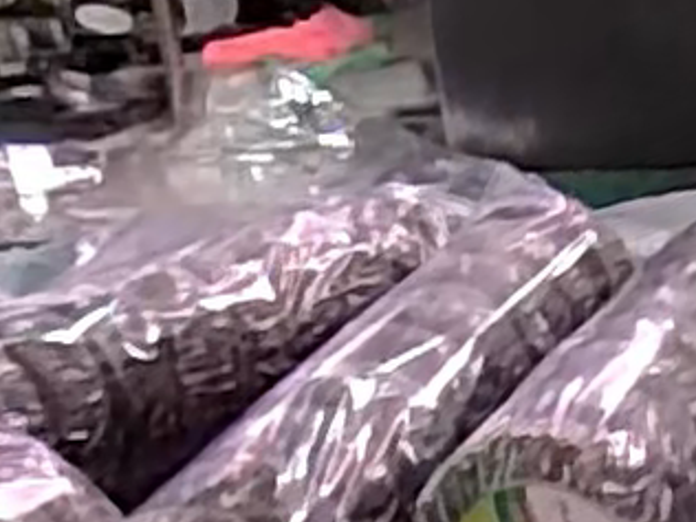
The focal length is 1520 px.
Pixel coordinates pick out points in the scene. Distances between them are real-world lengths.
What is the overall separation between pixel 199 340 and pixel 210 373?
0.030 meters

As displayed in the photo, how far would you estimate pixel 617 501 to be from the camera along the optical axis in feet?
3.063

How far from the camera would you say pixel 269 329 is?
4.564 feet

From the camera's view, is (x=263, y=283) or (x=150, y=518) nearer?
(x=150, y=518)

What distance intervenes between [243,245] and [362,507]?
40.0cm

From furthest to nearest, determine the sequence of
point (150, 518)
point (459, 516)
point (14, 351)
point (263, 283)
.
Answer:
point (263, 283) → point (14, 351) → point (150, 518) → point (459, 516)

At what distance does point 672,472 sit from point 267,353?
50.4 centimetres

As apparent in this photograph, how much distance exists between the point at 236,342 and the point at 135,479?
0.150 meters

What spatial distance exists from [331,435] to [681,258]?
1.138 ft

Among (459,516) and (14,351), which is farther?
(14,351)

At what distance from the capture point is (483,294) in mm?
1363

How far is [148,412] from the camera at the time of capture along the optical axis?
131.2cm

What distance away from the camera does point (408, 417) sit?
47.24 inches

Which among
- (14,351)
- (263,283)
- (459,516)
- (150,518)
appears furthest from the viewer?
(263,283)

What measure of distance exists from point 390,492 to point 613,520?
0.243 meters

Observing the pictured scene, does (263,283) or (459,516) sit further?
(263,283)

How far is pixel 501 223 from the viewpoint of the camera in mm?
1491

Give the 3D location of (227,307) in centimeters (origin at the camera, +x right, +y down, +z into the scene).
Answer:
(-10.7, 4.2, 138.8)

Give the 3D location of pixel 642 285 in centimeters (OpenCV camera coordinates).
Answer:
(24.3, 1.9, 124.8)

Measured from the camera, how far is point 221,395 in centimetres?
133.7

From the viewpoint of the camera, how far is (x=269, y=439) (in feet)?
3.817

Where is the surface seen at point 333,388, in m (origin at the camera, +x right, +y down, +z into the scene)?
(-0.011, 0.101, 1.207)

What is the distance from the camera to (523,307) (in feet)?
4.406
